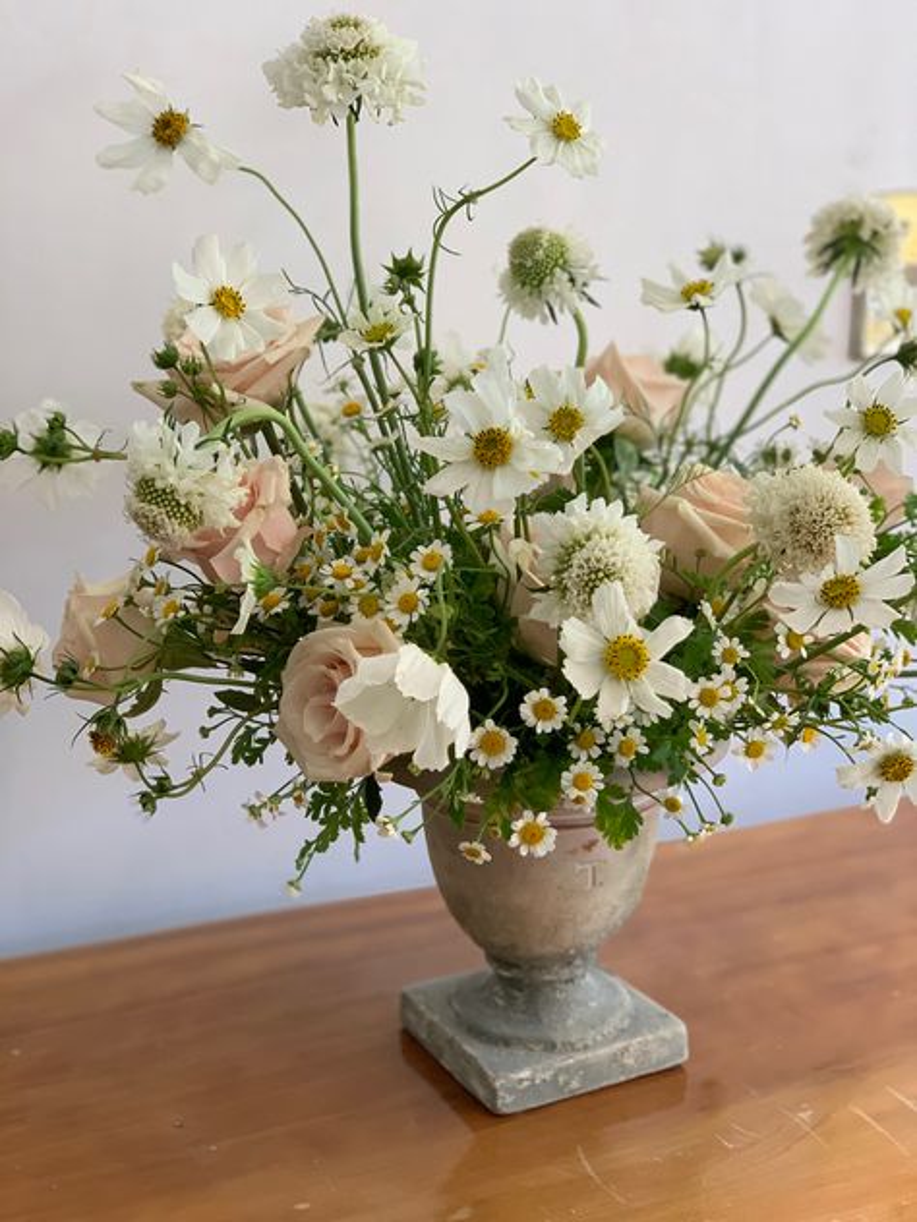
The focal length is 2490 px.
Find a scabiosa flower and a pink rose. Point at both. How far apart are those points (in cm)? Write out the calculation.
Scabiosa flower: at (347, 70), depth ≈ 106.2 cm
Pink rose: at (318, 697), depth ≈ 100.5 cm
Offset in the image plane ≈ 26.5 cm
Depth offset = 106.2 - 100.5 = 5.7 cm
Total distance = √(offset in the image plane² + depth offset²) = √(26.5² + 5.7²) = 27.1 cm
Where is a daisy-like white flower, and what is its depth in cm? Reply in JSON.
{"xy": [488, 445], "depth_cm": 97.2}
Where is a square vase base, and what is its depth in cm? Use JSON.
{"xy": [538, 1064], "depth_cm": 112.9}
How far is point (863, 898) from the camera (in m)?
1.348
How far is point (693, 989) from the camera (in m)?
1.242
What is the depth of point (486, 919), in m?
1.128
